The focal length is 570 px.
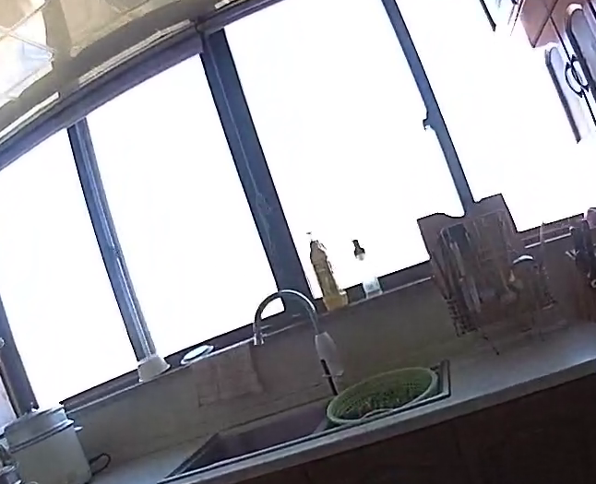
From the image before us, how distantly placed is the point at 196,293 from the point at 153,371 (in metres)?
0.33

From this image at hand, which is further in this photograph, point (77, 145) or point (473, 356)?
point (77, 145)

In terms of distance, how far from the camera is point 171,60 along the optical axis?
2128mm

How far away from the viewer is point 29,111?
2280 mm

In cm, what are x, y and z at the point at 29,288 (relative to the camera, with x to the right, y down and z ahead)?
(-117.3, 13.6, 228.5)

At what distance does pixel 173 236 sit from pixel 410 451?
130.6 centimetres

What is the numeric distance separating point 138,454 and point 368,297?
101.4 centimetres

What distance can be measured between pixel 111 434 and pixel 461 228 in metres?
1.45

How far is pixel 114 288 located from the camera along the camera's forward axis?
2.17 meters

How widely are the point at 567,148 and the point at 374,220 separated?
0.71m

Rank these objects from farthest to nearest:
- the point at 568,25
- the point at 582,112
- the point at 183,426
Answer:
the point at 183,426 → the point at 582,112 → the point at 568,25

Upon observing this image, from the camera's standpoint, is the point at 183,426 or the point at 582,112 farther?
the point at 183,426

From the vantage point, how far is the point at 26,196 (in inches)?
90.87

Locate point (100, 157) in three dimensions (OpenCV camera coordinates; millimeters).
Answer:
(-812, -380, 2242)

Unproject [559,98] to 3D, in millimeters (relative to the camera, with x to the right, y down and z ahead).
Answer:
(782, -490, 1616)

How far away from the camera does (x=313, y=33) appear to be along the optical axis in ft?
6.69

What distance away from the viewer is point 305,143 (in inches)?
79.56

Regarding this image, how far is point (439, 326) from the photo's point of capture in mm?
1657

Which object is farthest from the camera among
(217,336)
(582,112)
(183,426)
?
(217,336)

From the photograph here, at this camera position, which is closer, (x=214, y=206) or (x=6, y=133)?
(x=214, y=206)

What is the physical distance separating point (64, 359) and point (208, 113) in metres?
1.15

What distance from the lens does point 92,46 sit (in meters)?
2.05

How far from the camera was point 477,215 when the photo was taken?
159.4 cm
